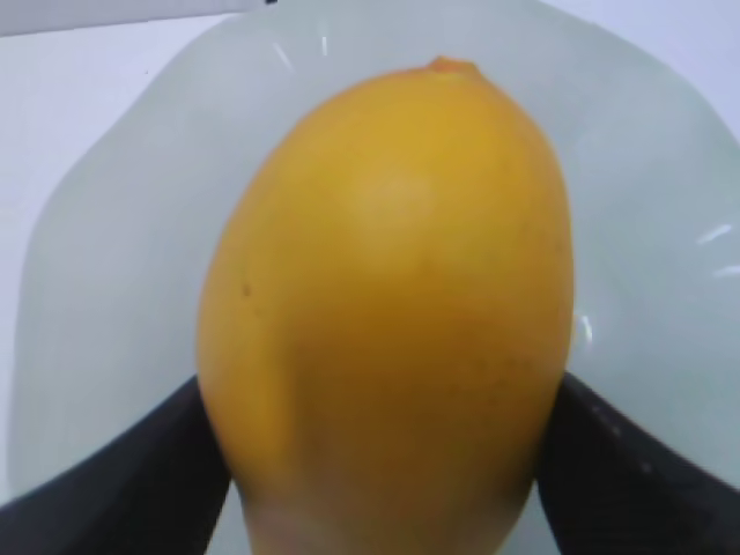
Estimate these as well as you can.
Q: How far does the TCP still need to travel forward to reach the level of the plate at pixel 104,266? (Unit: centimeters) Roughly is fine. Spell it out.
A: Six centimetres.
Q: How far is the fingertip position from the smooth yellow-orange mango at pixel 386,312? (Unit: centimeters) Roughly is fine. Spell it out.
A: Five centimetres.
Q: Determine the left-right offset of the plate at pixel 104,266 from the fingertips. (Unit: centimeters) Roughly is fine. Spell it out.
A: Eight centimetres to the left.
